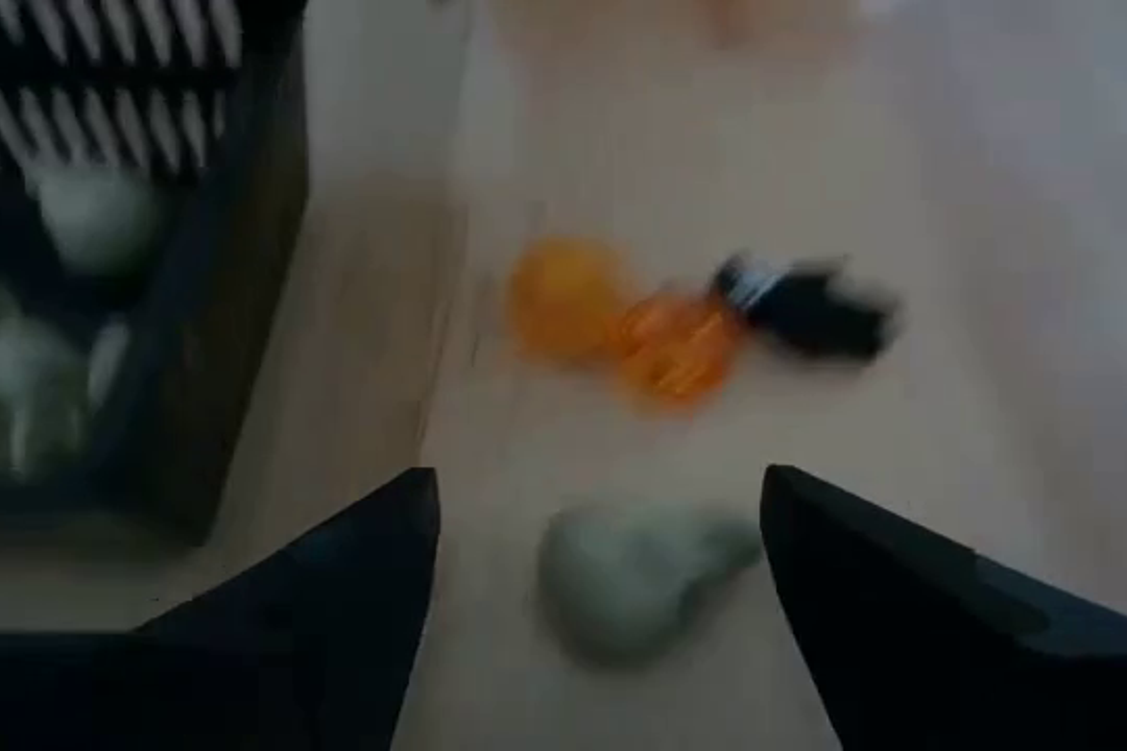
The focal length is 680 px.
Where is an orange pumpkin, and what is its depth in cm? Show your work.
Pixel: (677, 343)
Edge pixels: (615, 342), (733, 357)
Apparent size = sqrt((733 - 615)**2 + (357 - 342)**2) = 119 px
Physical size ~ 2.3 cm
Distance from the camera = focal length * physical size / apparent size = 680 * 2.3 / 119 = 13.1 cm
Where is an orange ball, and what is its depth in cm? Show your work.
Pixel: (564, 288)
Edge pixels: (551, 357), (580, 239)
Apparent size = sqrt((580 - 551)**2 + (357 - 239)**2) = 122 px
Physical size ~ 2.4 cm
Distance from the camera = focal length * physical size / apparent size = 680 * 2.4 / 122 = 13.4 cm
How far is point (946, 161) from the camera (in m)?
0.169
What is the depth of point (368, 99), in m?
0.180
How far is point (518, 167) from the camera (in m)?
0.166
